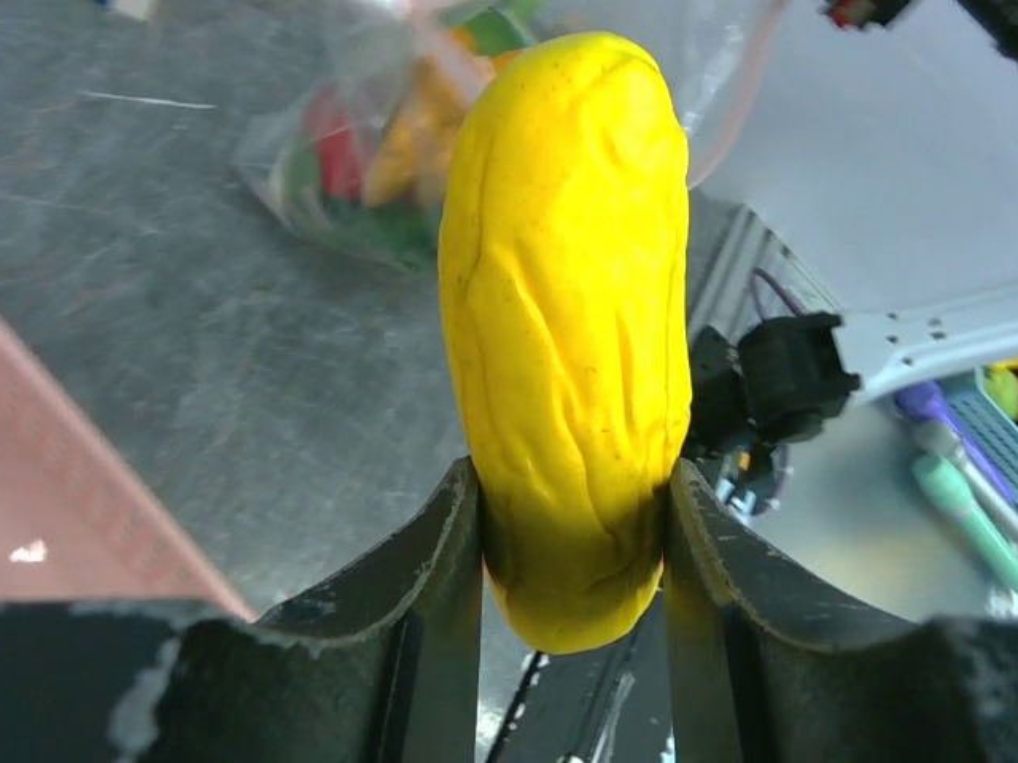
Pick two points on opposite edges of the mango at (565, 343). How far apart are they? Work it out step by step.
Real span ~ 4.3 cm
Endpoints: (446, 344), (688, 342)
Span in the image = sqrt((688 - 446)**2 + (344 - 342)**2) = 242 px
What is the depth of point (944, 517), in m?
0.799
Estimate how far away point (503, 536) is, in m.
0.125
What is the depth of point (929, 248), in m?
0.730
